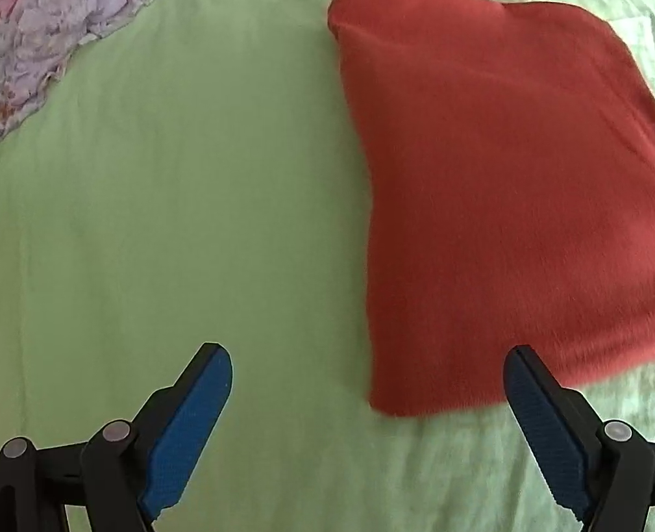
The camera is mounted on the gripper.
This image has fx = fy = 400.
please estimate depth for the spot at pixel <308, 386>
In centimeters, please. Answer in a sentence.
Answer: The spot at pixel <308, 386> appears at a camera distance of 20.2cm.
please estimate depth for the spot at pixel <628, 415>
In centimeters, please. Answer in a sentence.
Answer: The spot at pixel <628, 415> appears at a camera distance of 16.2cm.
please estimate depth for the spot at pixel <313, 347>
In centimeters, please. Answer in a sentence.
Answer: The spot at pixel <313, 347> appears at a camera distance of 21.0cm.
please estimate depth for the spot at pixel <504, 53>
In centimeters, please. Answer in a sentence.
Answer: The spot at pixel <504, 53> appears at a camera distance of 22.7cm.
please estimate depth for the spot at pixel <528, 369>
In centimeters, please. Answer in a sentence.
Answer: The spot at pixel <528, 369> appears at a camera distance of 9.0cm.
